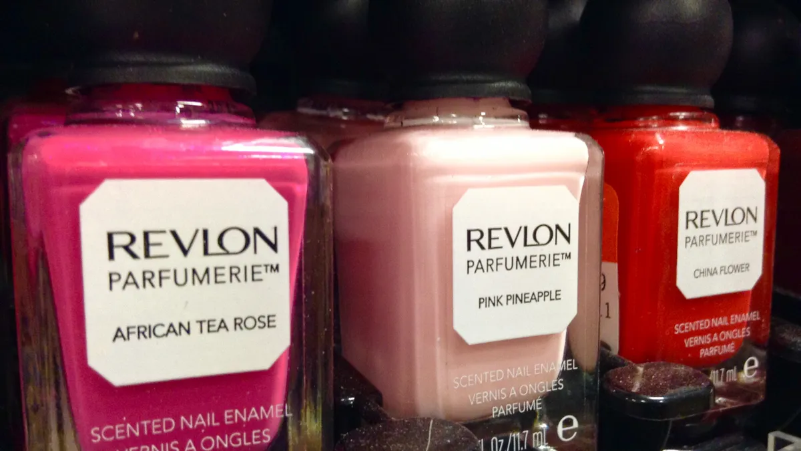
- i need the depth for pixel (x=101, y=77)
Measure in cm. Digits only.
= 10.5
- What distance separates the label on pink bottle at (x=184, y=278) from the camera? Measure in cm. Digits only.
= 10.1
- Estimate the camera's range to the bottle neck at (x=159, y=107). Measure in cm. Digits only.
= 10.8
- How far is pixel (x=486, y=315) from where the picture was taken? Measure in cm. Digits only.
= 11.3
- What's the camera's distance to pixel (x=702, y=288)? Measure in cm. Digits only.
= 13.0
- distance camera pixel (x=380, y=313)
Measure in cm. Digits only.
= 11.7
